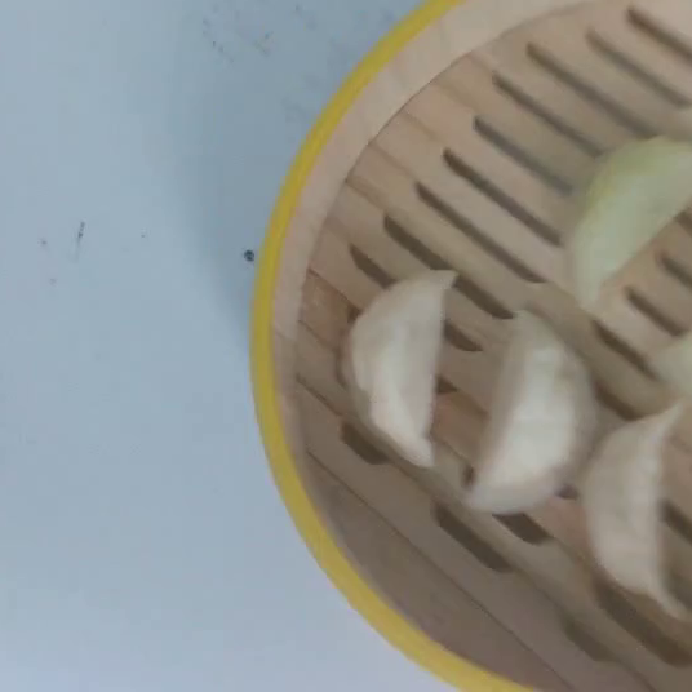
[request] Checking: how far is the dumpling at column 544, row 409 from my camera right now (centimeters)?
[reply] 32.0 centimeters
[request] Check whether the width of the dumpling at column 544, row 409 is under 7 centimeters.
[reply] Yes
